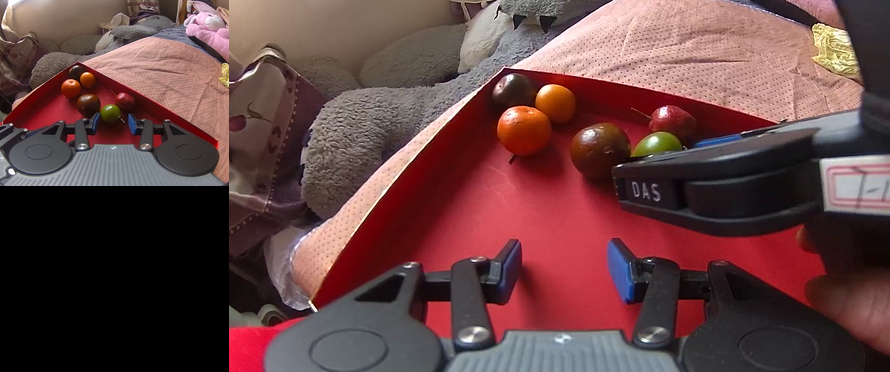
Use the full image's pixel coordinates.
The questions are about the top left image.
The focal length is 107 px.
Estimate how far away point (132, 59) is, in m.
0.278
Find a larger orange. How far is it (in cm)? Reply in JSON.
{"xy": [71, 88], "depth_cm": 19.1}
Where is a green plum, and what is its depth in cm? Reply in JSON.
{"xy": [110, 114], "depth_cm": 15.4}
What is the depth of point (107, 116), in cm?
15.4
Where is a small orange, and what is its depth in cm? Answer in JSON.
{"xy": [87, 79], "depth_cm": 21.1}
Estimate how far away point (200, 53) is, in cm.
28.6
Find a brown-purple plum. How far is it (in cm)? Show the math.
Location: (88, 104)
Opposite edges: (78, 111), (99, 98)
Apparent span = √((99 − 78)² + (111 − 98)²) = 25 px
Real span ≈ 4.1 cm
Distance = focal length × real span ÷ apparent span = 107 × 4.1 ÷ 25 = 17.5 cm
